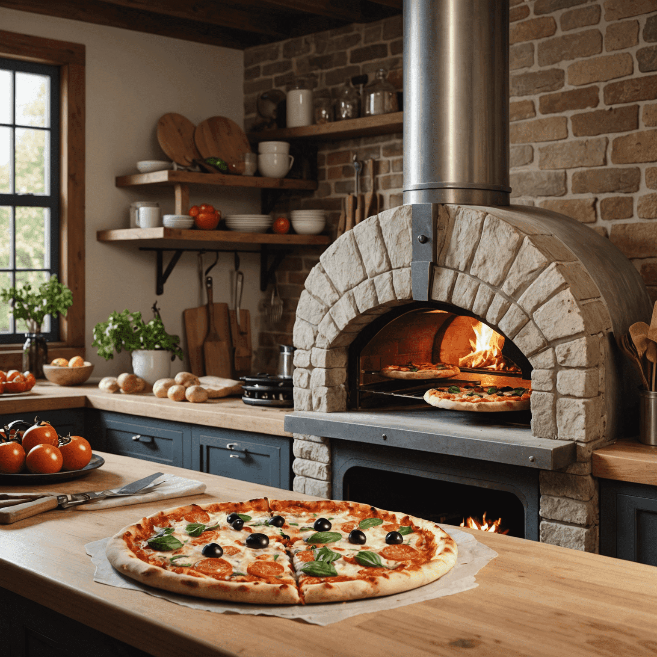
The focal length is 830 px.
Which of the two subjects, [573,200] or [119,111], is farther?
[119,111]

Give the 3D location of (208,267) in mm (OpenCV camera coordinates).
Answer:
(-737, -372, 5082)

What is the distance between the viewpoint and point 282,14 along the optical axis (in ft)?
15.9

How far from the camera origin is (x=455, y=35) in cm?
294

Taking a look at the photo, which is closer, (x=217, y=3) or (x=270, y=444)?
(x=270, y=444)

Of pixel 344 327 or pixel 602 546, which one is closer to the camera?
pixel 602 546

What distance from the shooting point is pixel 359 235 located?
125 inches

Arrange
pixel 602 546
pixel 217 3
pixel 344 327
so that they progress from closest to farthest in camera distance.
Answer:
pixel 602 546, pixel 344 327, pixel 217 3

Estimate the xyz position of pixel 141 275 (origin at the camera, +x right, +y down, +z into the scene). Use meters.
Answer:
(-1.09, -0.31, 4.84)

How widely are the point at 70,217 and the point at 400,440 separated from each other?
8.37 feet

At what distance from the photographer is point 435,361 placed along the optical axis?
3.44 m

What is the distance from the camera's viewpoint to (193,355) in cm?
494

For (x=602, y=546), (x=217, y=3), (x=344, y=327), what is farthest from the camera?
(x=217, y=3)

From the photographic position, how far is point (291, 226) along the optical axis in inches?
191

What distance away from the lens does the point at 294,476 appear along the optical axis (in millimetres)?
3434

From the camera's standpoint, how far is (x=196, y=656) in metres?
1.19

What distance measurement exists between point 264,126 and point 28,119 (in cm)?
134

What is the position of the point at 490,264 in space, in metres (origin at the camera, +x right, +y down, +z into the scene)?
(0.55, -0.22, 2.81)

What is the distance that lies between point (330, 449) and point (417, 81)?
4.70 feet

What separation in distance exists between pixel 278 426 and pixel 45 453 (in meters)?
1.44

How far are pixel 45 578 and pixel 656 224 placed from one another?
2.71 meters

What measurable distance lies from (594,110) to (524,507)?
1.72 metres

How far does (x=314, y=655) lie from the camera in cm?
114
